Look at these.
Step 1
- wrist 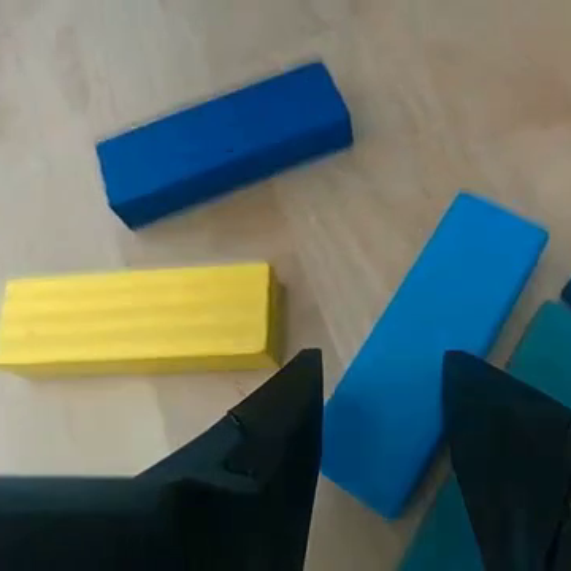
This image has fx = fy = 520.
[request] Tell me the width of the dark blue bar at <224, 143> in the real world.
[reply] The dark blue bar at <224, 143> has a width of 2.6 cm.
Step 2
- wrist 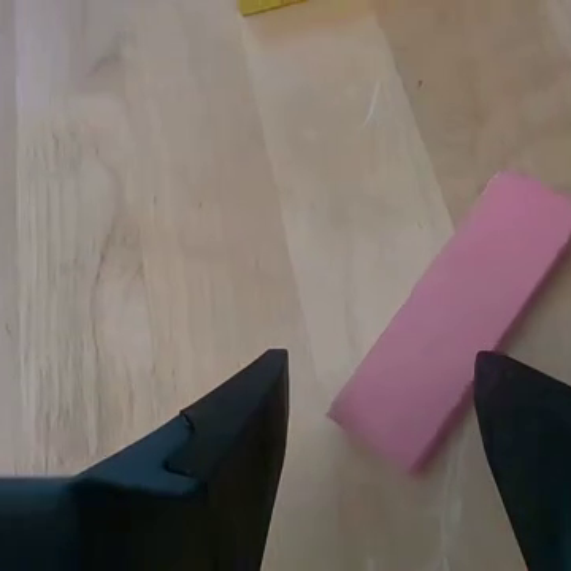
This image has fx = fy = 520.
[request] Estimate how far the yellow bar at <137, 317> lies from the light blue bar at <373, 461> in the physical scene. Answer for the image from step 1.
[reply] Between the light blue bar at <373, 461> and the yellow bar at <137, 317>, the distance is 6.6 cm.
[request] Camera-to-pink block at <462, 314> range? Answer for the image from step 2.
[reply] The camera's distance to the pink block at <462, 314> comes out to 12.0 cm.
